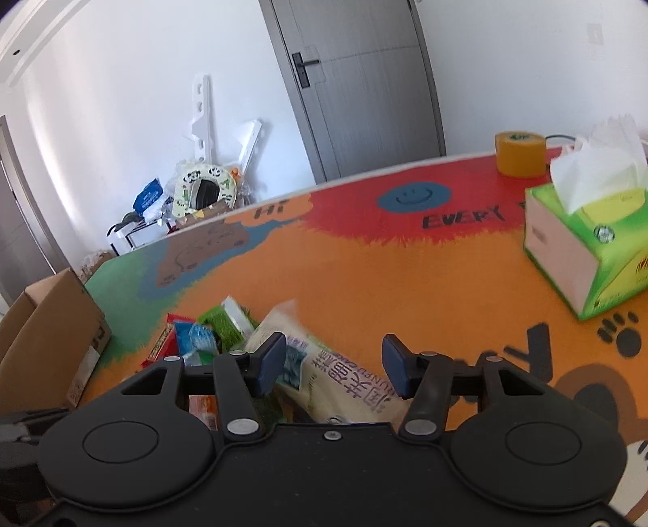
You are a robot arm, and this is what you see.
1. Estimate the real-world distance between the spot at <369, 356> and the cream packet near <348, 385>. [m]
0.056 m
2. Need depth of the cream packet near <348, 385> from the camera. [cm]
13.7 cm
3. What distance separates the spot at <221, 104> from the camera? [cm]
154.0 cm
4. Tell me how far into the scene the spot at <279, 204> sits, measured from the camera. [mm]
460 mm
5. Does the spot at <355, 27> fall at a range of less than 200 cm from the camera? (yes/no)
yes
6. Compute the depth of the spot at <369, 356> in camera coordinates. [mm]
191 mm
